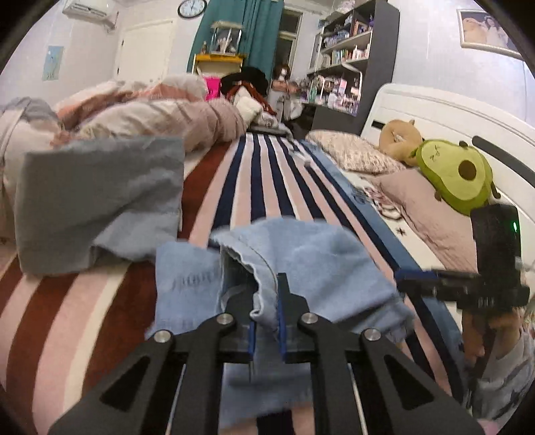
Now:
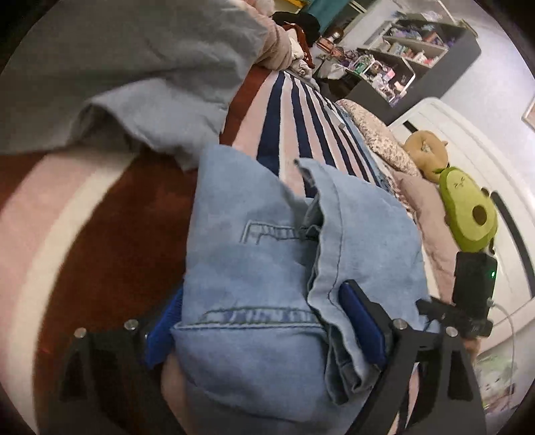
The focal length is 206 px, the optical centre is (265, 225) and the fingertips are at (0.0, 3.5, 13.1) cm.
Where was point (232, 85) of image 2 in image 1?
[175, 194]
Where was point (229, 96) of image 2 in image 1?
[176, 202]
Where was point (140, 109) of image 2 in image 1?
[120, 238]
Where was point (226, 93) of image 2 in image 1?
[172, 201]
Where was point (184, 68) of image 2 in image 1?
[137, 198]
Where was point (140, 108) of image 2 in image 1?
[120, 237]
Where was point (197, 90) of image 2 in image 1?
[153, 208]
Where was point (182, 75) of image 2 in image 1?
[139, 202]
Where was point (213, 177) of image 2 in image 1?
[161, 268]
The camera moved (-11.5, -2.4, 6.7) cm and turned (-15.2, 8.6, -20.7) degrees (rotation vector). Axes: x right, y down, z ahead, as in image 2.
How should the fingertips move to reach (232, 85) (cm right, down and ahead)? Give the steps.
Same point in image 1: (175, 194)
Lens distortion: significant, but it mostly cancels in the depth
Without the rotation = (175, 194) rotated by (15.2, -8.6, 20.7) degrees = (155, 87)
Disparity in x = 155 - 232 = -77 px
Pixels from centre = 155 - 265 = -110 px
Depth = (focal length * move right - pixels from centre * move ahead) / disparity = (206 * (-11.5) - (-110) * 6.7) / (-77) = (-2369 - (-737)) / (-77) = -1632 / (-77) = 21.2 cm
Right of the camera ~ -4.1 cm
Down from the camera ~ -17.5 cm
From the fingertips = (right, down, depth) - fingertips = (-4.1, -17.5, 21.2) - (0.0, 3.5, 13.1) = (-4.1, -21.0, 8.1) cm
Between the fingers? no
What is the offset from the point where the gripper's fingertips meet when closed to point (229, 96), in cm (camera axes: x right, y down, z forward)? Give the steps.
Same point in image 1: (176, 202)
Lens distortion: significant, but it mostly cancels in the depth
Without the rotation = (176, 202) rotated by (15.2, -8.6, 20.7) degrees = (154, 97)
Disparity in x = 154 - 229 = -75 px
Pixels from centre = 154 - 265 = -111 px
Depth = (focal length * move right - pixels from centre * move ahead) / disparity = (206 * (-11.5) - (-111) * 6.7) / (-75) = (-2369 - (-743.7)) / (-75) = -1625.3 / (-75) = 21.7 cm
Right of the camera ~ -4.5 cm
Down from the camera ~ -16.1 cm
From the fingertips = (right, down, depth) - fingertips = (-4.5, -16.1, 21.7) - (0.0, 3.5, 13.1) = (-4.5, -19.6, 8.6) cm
Between the fingers? no
